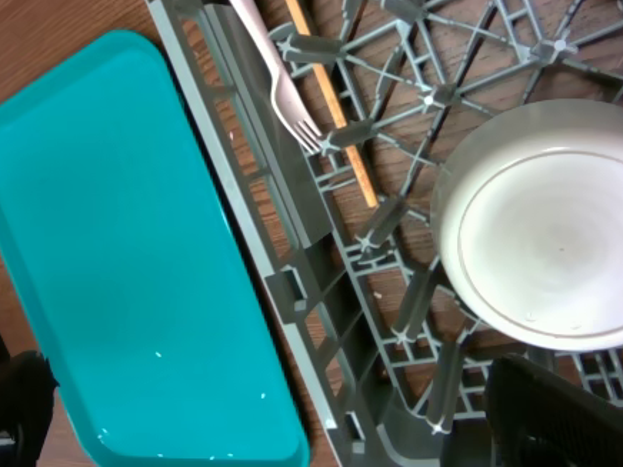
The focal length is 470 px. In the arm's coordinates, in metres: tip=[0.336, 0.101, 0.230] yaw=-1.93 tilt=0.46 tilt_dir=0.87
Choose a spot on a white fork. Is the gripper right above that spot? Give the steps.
White fork: pixel (266, 59)
Spot straight below the gripper: (425, 173)
Offset right in the picture ≈ -0.100 m
Offset up in the picture ≈ 0.069 m
Picture right, in the arm's axes = (cos(yaw), sin(yaw)) = (cos(-1.93), sin(-1.93)) = (-0.352, -0.936)
Picture up, in the arm's axes = (-sin(yaw), cos(yaw)) = (0.936, -0.352)
Move = offset right * picture right + offset up * picture up = -0.100 * (-0.352, -0.936) + 0.069 * (0.936, -0.352) = (0.100, 0.069) m
Target = tip + move = (0.336, 0.101) + (0.100, 0.069) = (0.436, 0.170) m
Length of the move = sqrt(0.100^2 + 0.069^2) = 0.121 m
Lined up (within 0.02 m)? 0.121 >= 0.02, so no
